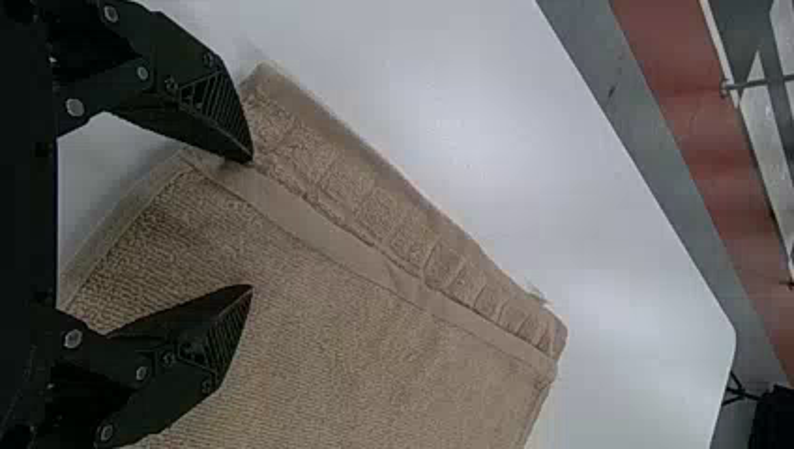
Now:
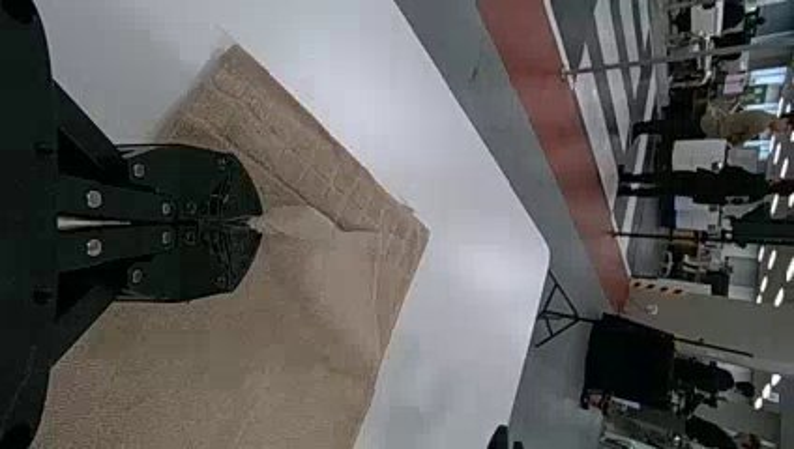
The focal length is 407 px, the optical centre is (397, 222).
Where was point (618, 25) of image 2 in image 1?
out of view
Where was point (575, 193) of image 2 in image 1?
[738, 232]
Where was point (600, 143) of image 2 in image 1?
[774, 170]
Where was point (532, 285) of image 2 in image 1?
[710, 385]
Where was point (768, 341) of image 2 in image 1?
out of view
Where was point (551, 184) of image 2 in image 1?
[705, 221]
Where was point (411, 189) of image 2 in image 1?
[543, 266]
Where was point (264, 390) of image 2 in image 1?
out of view
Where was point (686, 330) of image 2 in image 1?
out of view
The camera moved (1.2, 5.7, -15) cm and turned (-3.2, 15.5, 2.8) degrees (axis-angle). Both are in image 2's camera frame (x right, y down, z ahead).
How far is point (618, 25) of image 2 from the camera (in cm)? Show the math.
Same point in image 1: out of view, so can't triangulate
Depth by eye ≈ 475.0 cm
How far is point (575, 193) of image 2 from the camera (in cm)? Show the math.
Same point in image 1: (738, 232)
Lens distortion: small
Without the rotation = (738, 232) rotated by (3.2, -15.5, -2.8) degrees = (582, 198)
Disparity in x = 582 − 575 = 7 px, too small to triangulate
Depth by eye ≈ 385.7 cm
